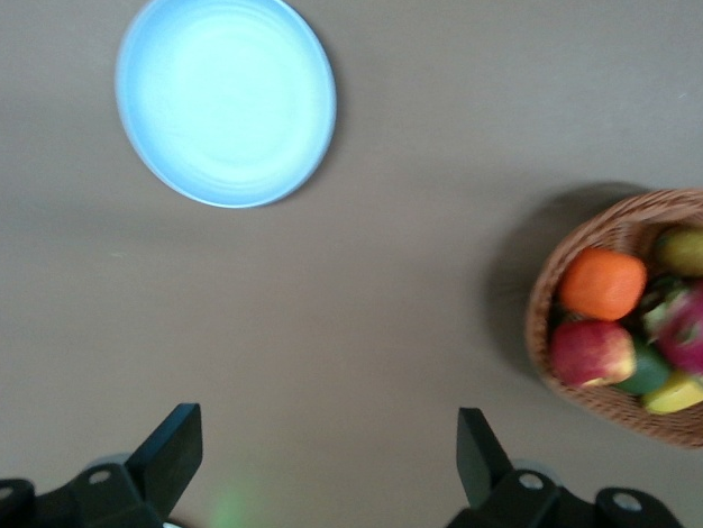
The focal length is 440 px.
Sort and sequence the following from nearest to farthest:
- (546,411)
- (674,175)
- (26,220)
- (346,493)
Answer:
(674,175) → (26,220) → (546,411) → (346,493)

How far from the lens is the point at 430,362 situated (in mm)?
518

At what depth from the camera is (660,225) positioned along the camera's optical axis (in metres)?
0.440

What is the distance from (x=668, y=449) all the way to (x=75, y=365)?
0.756m

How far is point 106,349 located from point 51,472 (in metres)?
0.220

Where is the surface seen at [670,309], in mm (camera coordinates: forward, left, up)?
(408, -306, -44)

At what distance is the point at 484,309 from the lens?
49.5cm

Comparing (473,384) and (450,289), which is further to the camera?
(473,384)

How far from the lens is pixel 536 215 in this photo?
458 millimetres

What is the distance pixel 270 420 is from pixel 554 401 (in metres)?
0.356

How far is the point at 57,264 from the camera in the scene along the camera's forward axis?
1.603ft

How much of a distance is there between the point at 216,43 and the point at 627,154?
0.417 m

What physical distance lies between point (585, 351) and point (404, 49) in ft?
1.080

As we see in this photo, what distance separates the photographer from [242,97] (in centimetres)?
41.9

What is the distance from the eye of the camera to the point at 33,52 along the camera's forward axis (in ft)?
1.373

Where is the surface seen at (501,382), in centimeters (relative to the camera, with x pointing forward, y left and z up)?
(52.5, -18.3, -14.4)

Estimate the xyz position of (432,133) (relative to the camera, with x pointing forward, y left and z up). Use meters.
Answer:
(0.433, -0.081, 0.130)

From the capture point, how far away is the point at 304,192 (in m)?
0.455

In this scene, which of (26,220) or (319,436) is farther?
(319,436)

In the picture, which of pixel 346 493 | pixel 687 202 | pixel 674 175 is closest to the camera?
pixel 687 202

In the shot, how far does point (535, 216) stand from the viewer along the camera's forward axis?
1.503 ft

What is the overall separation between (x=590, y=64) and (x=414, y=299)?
289 mm
